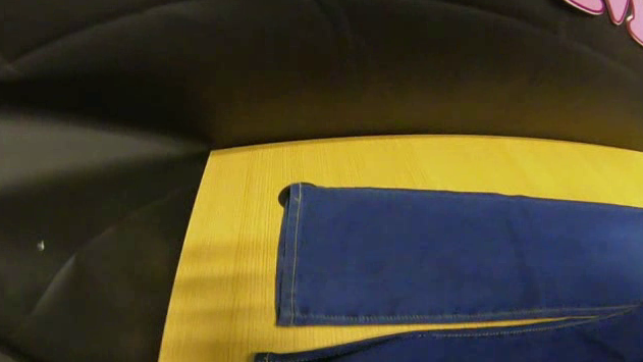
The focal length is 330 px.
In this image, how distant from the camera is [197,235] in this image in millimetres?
349

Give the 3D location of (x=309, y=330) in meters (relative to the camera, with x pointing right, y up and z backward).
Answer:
(-0.008, -0.143, -0.250)

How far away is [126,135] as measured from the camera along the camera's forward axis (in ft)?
1.249

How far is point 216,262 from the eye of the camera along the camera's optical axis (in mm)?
315

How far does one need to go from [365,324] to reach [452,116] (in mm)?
371

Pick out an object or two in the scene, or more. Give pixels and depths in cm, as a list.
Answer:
- yellow wooden bench [230, 211]: 37.6 cm

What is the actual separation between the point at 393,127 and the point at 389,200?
0.561ft

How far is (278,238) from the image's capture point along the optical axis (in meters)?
0.340

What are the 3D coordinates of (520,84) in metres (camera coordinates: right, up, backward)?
(0.292, 0.178, -0.399)

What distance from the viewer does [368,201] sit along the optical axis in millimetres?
369

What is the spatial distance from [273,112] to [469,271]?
32.6 centimetres

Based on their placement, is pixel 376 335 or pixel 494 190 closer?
pixel 376 335

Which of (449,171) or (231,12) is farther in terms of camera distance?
(449,171)

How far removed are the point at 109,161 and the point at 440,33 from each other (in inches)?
17.92

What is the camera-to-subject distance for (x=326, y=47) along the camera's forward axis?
0.346 meters

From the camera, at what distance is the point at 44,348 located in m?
0.282

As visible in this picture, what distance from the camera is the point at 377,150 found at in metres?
0.468
